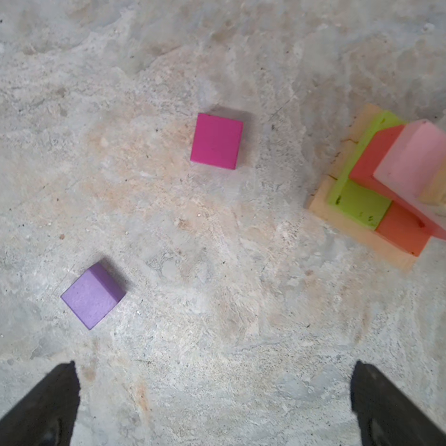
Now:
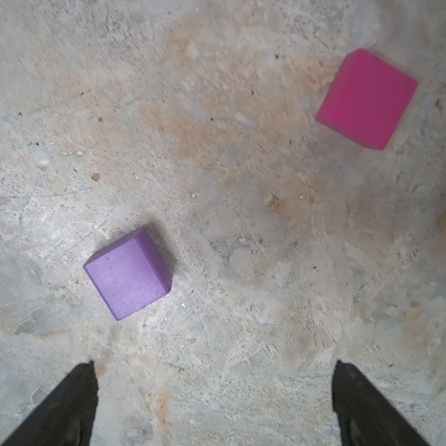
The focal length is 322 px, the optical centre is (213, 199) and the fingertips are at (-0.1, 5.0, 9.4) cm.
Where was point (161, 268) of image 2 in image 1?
[112, 287]
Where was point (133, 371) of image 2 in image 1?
[115, 371]
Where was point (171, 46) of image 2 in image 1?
[91, 143]
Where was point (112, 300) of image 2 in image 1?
[83, 316]
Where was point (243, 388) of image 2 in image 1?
[198, 368]
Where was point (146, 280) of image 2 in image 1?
[102, 296]
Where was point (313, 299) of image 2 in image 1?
[230, 287]
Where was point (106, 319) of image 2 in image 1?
[88, 334]
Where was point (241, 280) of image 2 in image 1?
[174, 284]
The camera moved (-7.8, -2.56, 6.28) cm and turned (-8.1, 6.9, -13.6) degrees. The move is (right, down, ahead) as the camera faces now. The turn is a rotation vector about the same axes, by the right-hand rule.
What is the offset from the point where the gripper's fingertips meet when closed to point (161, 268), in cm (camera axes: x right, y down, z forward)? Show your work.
In image 1: (112, 287)
Lens distortion: small
Corrected for the turn = (112, 287) rotated by (8.1, -6.9, 13.6) degrees = (57, 212)
Parallax in x = 57 - 161 = -104 px
Pixels from centre = 57 - 213 = -156 px
Depth = (focal length × move right - pixels from centre × move ahead) / parallax = (322 × (-7.8) - (-156) × 6.28) / (-104) = (-2511.6 - (-979.68)) / (-104) = -1531.92 / (-104) = 14.7 cm
Right of the camera ≈ -2.3 cm
Down from the camera ≈ 3.0 cm
From the fingertips = (right, down, depth) - fingertips = (-2.3, 3.0, 14.7) - (-0.1, 5.0, 9.4) = (-2.2, -2.0, 5.3) cm
If I closed now, would that point be between the fingertips? no
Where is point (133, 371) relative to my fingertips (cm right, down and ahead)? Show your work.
In image 1: (115, 371)
Lens distortion: small
Corrected for the turn = (115, 371) rotated by (8.1, -6.9, 13.6) degrees = (45, 292)
Parallax in x = 45 - 133 = -88 px
Pixels from centre = 45 - 213 = -168 px
Depth = (focal length × move right - pixels from centre × move ahead) / parallax = (322 × (-7.8) - (-168) × 6.28) / (-88) = (-2511.6 - (-1055.04)) / (-88) = -1456.56 / (-88) = 16.6 cm
Right of the camera ≈ -4.0 cm
Down from the camera ≈ 8.2 cm
From the fingertips = (right, down, depth) - fingertips = (-4.0, 8.2, 16.6) - (-0.1, 5.0, 9.4) = (-3.9, 3.2, 7.2) cm
If I closed now, would that point be between the fingertips? no
